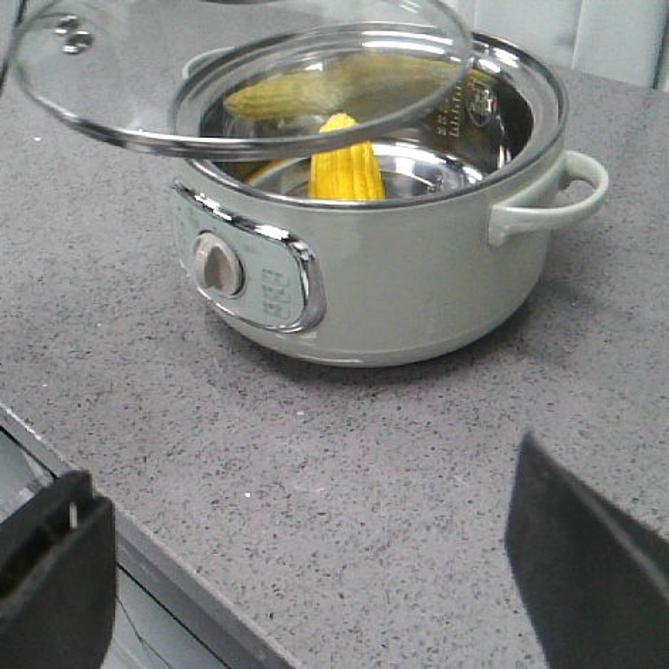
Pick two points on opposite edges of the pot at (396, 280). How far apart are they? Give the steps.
Physical size ≈ 21.9 cm
Opposite edges: (209, 303), (564, 149)
Size in pixels = √((564 − 209)² + (303 − 149)²) = 387 px
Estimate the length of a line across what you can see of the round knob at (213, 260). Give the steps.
Physical size ≈ 3.9 cm
Opposite edges: (200, 234), (230, 295)
Size in pixels = √((230 − 200)² + (295 − 234)²) = 68 px
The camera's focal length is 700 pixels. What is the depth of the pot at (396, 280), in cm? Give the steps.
Depth = focal length × physical size / size in pixels = 700 × 21.9 / 387 = 39.6 cm
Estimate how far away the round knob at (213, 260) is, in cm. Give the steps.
Depth = focal length × physical size / size in pixels = 700 × 3.9 / 68 = 40.1 cm
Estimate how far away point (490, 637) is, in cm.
32.2
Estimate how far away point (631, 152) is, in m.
0.611
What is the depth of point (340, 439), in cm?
40.8
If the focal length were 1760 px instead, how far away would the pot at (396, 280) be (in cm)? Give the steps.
Depth = focal length × physical size / size in pixels = 1760 × 21.9 / 387 = 99.6 cm
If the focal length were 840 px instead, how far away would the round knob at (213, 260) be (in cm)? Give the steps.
Depth = focal length × physical size / size in pixels = 840 × 3.9 / 68 = 48.2 cm
